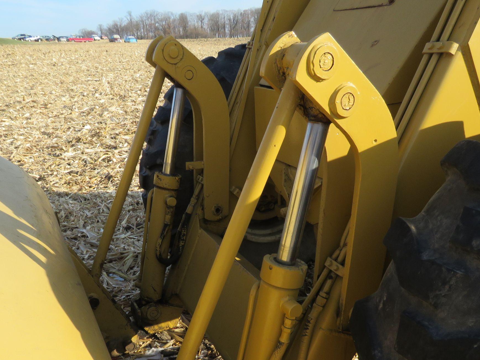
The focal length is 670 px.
The welded metal bracket seen at [202, 119] sits 8.9 ft from the camera.
In the depth comparison of point [243, 135] and point [314, 352], the closer one is point [314, 352].
The depth of point [449, 215] is 5.7 ft.
From where the picture was taken, point [182, 285] is about 9.8 ft away.
Between the welded metal bracket seen at [202, 119] and the black rubber tire seen at [186, 135], the distance is 1.5 ft.
The direct distance between point [314, 352] and point [243, 135] works out to 3.8 ft.
From where the picture was taken, the black rubber tire seen at [186, 135] is about 10.4 ft away.
